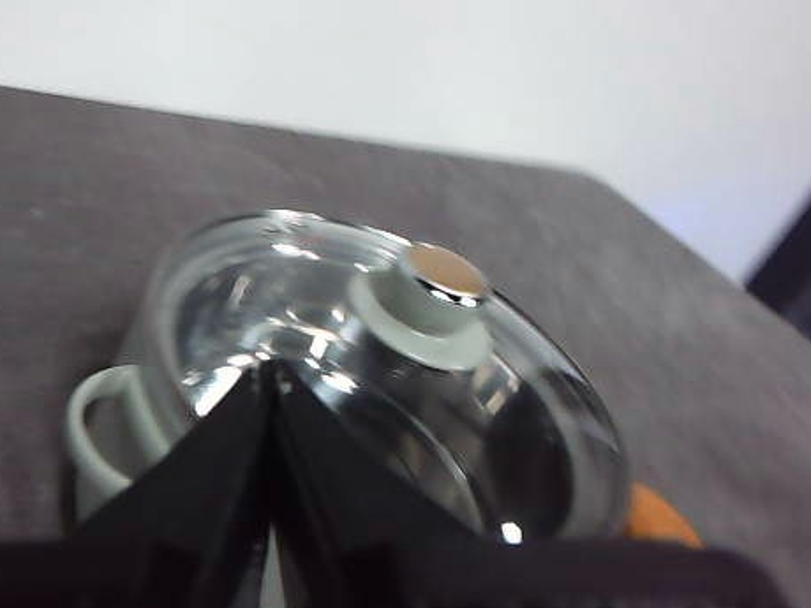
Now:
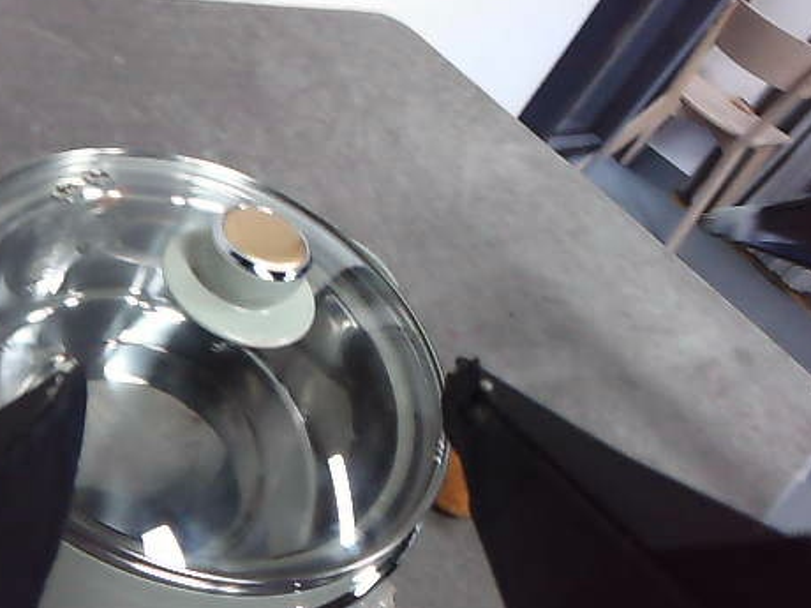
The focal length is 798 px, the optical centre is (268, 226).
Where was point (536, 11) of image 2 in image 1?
[751, 180]
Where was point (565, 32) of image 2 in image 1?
[785, 205]
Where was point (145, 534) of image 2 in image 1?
hidden
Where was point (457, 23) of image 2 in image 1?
[660, 185]
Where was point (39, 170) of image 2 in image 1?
[248, 222]
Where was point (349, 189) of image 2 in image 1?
[537, 316]
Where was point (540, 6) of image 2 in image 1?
[754, 174]
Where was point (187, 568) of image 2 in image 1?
hidden
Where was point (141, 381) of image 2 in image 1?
hidden
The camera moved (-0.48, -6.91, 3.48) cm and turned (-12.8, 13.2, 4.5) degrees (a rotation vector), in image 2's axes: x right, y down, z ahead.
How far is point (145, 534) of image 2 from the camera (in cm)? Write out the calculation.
In image 1: hidden, so can't triangulate
Depth ≈ 40.6 cm
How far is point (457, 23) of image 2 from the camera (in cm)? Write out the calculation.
In image 1: (660, 185)
Lens distortion: small
Corrected for the turn = (660, 185) rotated by (12.8, -13.2, -4.5) degrees = (451, -12)
Shift in y = -12 - 23 = -35 px
Pixels from centre = -12 - 226 = -238 px
Depth = (focal length · move down - pixels from centre · move ahead) / shift = (798 · (-6.91) - (-238) · 3.48) / (-35) = (-5514.18 - (-828.24)) / (-35) = -4685.94 / (-35) = 133.9 cm
